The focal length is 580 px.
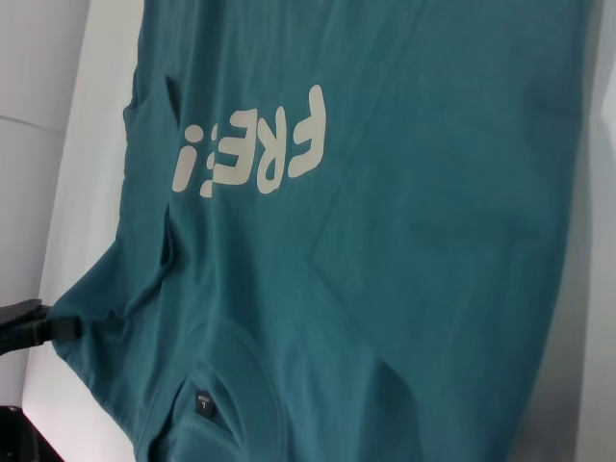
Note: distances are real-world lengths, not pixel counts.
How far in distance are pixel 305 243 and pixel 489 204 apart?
0.379 ft

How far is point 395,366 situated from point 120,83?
20.61 inches

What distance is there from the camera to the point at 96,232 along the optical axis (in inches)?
24.87

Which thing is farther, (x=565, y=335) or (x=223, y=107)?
(x=223, y=107)

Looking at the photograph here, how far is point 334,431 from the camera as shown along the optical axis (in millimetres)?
267

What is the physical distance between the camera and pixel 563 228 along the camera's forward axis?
0.198 m

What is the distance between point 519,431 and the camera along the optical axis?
0.664 feet

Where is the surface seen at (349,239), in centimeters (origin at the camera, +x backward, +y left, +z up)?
(-27.7, -1.7, -0.3)

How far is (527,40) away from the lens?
21.5cm

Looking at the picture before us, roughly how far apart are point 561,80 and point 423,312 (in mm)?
99

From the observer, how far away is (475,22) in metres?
0.237

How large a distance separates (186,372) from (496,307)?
24.8 centimetres

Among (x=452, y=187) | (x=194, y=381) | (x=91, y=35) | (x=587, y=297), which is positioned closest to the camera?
(x=587, y=297)

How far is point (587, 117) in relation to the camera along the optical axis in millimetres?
202

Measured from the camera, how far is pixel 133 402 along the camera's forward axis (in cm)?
46.5

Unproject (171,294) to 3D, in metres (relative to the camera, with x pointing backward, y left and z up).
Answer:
(-0.430, 0.104, -0.045)

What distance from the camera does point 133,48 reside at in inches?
24.72

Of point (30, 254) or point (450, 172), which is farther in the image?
point (30, 254)

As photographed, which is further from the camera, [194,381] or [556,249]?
[194,381]

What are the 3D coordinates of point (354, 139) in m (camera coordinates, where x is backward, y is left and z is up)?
(-0.290, -0.021, 0.047)

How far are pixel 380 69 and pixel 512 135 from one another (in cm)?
9.3

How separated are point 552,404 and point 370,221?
0.355 feet

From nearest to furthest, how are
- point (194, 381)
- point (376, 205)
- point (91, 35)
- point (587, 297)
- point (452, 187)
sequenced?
point (587, 297), point (452, 187), point (376, 205), point (194, 381), point (91, 35)
